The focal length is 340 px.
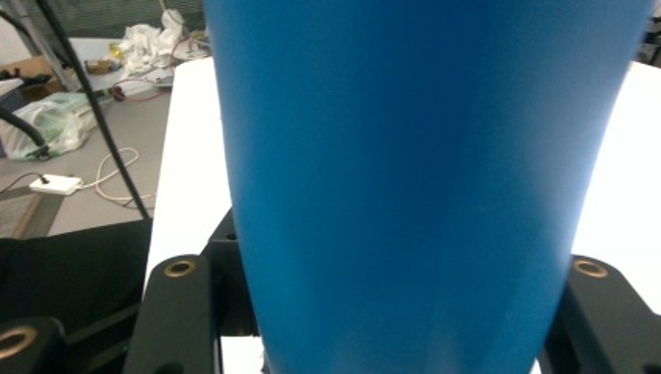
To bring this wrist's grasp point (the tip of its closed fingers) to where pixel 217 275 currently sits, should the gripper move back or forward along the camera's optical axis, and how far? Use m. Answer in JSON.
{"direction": "back", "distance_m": 0.033}

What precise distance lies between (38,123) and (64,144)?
304mm

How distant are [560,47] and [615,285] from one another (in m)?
0.057

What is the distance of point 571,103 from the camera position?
42 mm

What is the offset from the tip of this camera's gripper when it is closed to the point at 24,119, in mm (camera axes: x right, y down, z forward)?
(-2201, -491, 2300)

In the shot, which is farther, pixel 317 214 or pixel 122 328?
pixel 122 328

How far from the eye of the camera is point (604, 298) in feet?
0.214

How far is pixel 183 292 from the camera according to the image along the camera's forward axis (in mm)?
68

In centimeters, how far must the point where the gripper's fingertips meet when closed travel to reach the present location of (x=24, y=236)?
211.7

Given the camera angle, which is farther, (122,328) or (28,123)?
(28,123)

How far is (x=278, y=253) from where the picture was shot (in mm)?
56

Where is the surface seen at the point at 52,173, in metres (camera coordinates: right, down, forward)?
(-1.735, -0.081, 2.099)

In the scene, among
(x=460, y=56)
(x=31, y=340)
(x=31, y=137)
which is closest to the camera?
(x=460, y=56)

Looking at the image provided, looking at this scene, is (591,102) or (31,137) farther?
(31,137)

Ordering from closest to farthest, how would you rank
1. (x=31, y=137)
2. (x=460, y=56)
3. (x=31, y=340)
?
(x=460, y=56), (x=31, y=340), (x=31, y=137)

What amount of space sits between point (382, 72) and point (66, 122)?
10.524 feet

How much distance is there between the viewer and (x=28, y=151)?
2323 mm

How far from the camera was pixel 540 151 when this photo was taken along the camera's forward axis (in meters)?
0.044

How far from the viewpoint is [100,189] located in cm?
185.1

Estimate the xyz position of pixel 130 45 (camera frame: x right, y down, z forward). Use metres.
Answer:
(-1.966, -1.385, 3.307)

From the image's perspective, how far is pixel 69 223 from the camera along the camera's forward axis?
64.74 inches

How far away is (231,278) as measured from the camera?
0.261ft

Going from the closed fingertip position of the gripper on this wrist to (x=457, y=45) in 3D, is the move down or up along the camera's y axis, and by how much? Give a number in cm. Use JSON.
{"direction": "up", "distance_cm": 2.2}

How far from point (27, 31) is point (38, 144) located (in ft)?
5.725

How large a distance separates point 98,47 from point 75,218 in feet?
9.481

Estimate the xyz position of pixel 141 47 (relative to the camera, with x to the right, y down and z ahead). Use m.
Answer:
(-1.832, -1.350, 3.262)
